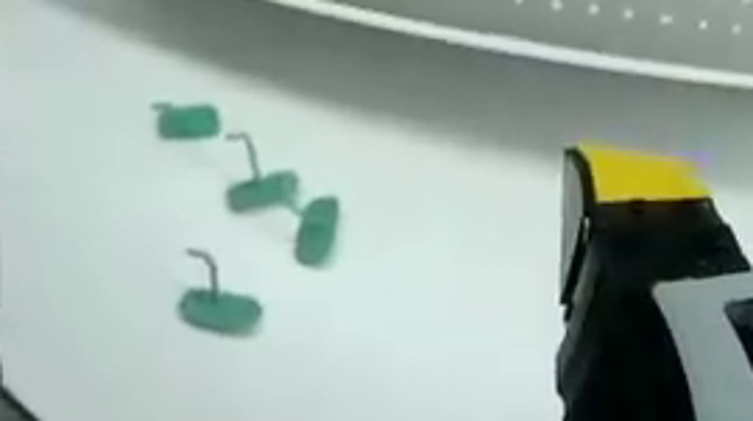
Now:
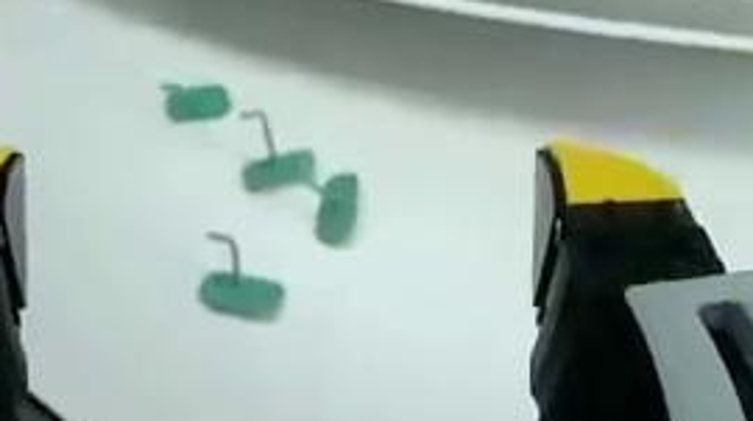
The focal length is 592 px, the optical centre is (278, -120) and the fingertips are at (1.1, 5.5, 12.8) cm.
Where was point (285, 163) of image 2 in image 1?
[269, 184]
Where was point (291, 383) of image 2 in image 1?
[269, 398]
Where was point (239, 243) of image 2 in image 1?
[217, 261]
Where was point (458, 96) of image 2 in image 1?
[444, 124]
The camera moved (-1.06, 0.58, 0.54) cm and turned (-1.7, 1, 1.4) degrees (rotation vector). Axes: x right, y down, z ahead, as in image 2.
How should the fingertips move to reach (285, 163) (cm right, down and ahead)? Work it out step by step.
Same point in image 1: (269, 184)
Lens distortion: too large to triangulate
Depth: about 32.0 cm
Right of the camera: about 0.4 cm
Down from the camera: about 16.6 cm
From the fingertips = (right, down, depth) - fingertips = (0.4, 16.6, 32.0) - (1.1, 5.5, 12.8) = (-0.7, 11.1, 19.2) cm
Between the fingers? no
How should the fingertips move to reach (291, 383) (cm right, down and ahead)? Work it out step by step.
Same point in image 1: (269, 398)
Lens distortion: too large to triangulate
Depth: about 20.6 cm
Right of the camera: about 0.6 cm
Down from the camera: about 24.0 cm
From the fingertips = (right, down, depth) - fingertips = (0.6, 24.0, 20.6) - (1.1, 5.5, 12.8) = (-0.5, 18.5, 7.8) cm
Between the fingers? no
